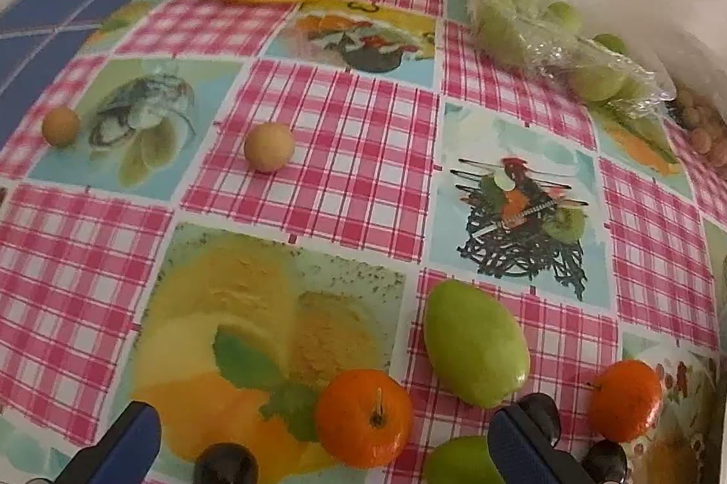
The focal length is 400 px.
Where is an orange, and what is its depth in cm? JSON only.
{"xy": [362, 413], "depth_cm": 13.1}
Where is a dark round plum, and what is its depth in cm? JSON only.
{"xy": [226, 467], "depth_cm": 12.7}
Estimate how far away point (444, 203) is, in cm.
19.7
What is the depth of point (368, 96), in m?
0.22
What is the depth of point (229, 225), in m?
0.19
